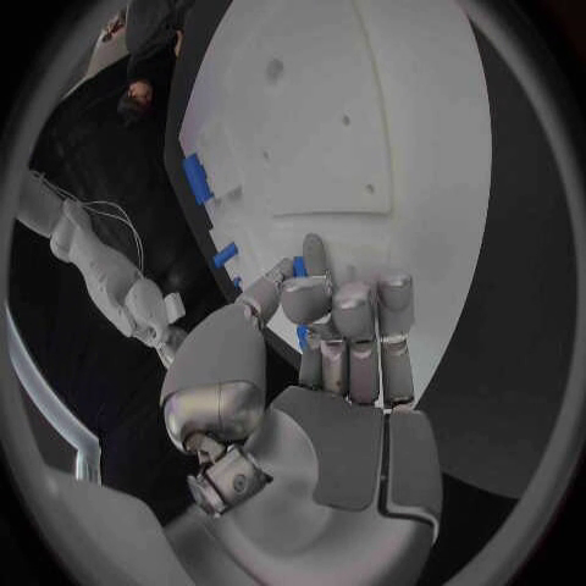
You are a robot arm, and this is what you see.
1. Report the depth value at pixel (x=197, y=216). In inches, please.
Roughly 16.1in from the viewpoint.
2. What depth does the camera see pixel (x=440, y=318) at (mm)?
That's 90mm.
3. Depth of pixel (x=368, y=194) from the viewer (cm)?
Somewhere near 8.1cm.
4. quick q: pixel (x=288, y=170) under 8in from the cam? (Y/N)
Y
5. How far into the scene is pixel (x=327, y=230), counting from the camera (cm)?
Around 12.5cm.
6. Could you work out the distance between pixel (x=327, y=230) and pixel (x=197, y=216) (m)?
That's roughly 0.442m.
